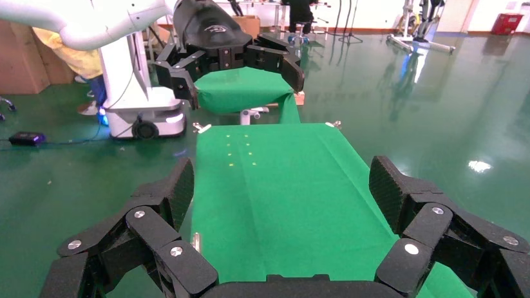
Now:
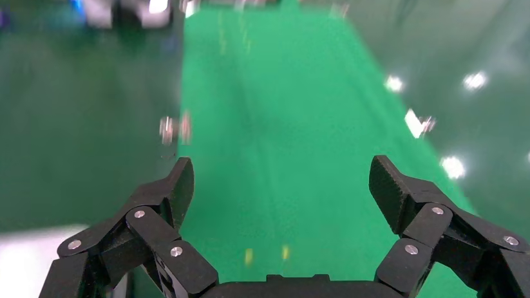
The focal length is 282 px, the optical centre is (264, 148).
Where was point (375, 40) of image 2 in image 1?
[365, 147]
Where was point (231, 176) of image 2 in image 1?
out of view
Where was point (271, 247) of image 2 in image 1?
out of view
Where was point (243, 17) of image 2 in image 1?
[248, 132]
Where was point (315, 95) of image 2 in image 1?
[314, 202]
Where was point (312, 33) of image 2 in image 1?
[309, 143]
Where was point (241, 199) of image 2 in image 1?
out of view
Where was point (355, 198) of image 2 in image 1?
out of view
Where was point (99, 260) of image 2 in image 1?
on the gripper
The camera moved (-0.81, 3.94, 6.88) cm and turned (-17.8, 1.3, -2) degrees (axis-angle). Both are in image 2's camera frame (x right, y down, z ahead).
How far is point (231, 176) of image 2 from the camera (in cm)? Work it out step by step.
Match in image 1: out of view, so can't triangulate
Depth ~ 52.5 cm
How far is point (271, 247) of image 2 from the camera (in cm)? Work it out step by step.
Match in image 1: out of view, so can't triangulate
Depth ~ 45.0 cm
